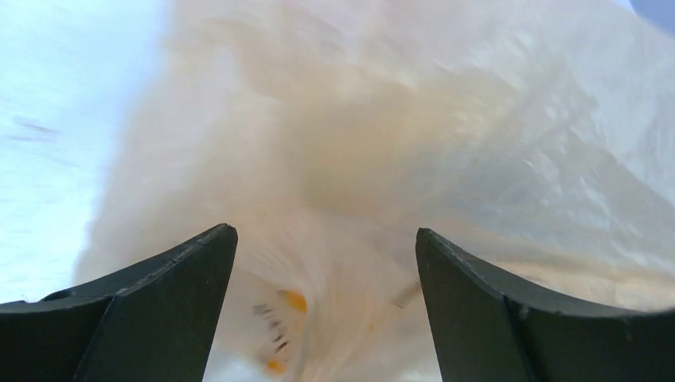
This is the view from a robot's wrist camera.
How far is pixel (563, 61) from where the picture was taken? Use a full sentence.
The z-distance from the camera to pixel (563, 61) is 34.6 cm.

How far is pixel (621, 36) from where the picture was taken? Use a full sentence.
The z-distance from the camera to pixel (621, 36) is 39.0 cm.

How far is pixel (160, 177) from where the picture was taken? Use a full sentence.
The z-distance from the camera to pixel (160, 177) is 19.8 cm.

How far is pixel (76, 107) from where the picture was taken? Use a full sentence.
The z-distance from the camera to pixel (76, 107) is 18.3 cm.

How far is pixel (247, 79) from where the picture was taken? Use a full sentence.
The z-distance from the camera to pixel (247, 79) is 22.0 cm.

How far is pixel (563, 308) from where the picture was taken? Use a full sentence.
The z-distance from the camera to pixel (563, 308) is 6.4 cm.

